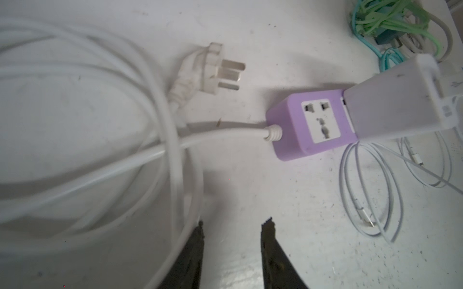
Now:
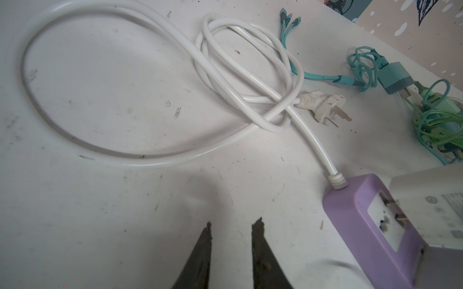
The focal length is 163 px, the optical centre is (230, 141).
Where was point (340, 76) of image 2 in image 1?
out of view
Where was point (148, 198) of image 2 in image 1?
out of view
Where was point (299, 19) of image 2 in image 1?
out of view
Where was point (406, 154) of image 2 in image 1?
[337, 48]
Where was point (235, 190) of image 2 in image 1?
[97, 95]
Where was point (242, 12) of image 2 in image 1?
out of view
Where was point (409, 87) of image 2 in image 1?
out of view
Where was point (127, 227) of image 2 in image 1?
out of view
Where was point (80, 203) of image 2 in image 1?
out of view
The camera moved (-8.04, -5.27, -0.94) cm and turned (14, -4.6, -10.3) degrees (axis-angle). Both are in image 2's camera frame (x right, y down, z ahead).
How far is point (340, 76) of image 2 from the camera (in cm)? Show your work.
Same point in image 1: out of view, so can't triangulate
Depth by eye ≈ 21.1 cm
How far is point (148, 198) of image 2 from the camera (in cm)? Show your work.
Same point in image 1: out of view, so can't triangulate
Depth by eye ≈ 10.8 cm
